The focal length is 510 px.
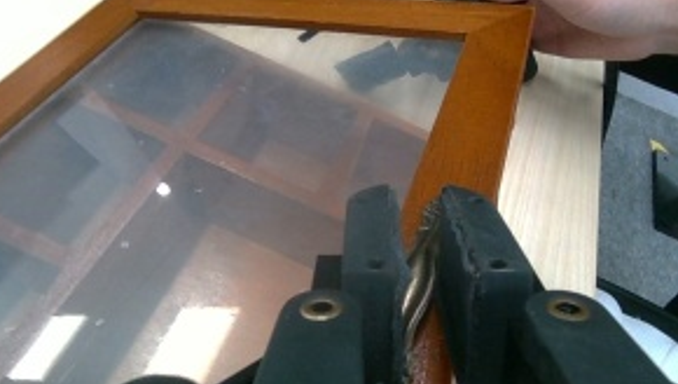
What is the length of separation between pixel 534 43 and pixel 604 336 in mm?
344

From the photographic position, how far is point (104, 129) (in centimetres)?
21.5

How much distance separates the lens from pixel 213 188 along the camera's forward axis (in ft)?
0.619

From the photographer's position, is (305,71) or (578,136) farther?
(578,136)

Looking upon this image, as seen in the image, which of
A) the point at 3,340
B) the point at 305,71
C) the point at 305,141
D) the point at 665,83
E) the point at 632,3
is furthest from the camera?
the point at 665,83

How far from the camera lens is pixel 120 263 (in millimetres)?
172

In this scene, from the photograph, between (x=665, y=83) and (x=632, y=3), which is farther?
(x=665, y=83)

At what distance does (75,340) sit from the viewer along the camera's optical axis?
0.493 feet

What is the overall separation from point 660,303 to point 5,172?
4.439ft

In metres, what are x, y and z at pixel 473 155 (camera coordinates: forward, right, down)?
(0.163, 0.044, -0.012)

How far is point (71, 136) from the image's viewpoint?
21.4 cm

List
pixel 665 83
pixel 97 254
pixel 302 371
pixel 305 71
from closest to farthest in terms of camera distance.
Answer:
pixel 302 371 → pixel 97 254 → pixel 305 71 → pixel 665 83

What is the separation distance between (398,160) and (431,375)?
0.101 metres

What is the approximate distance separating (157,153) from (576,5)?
239 millimetres

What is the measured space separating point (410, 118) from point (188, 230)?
0.300ft

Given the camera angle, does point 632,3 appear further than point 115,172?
Yes

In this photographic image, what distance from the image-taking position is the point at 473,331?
7.8cm

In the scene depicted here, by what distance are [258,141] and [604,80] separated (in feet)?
1.137

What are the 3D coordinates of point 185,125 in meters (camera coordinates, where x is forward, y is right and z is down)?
(0.213, -0.063, -0.027)

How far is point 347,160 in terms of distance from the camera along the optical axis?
7.39 inches

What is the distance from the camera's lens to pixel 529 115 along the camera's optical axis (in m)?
0.367

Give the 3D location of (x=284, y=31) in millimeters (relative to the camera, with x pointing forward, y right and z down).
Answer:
(248, -26, -78)

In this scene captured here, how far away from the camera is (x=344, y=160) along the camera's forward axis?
0.188 meters
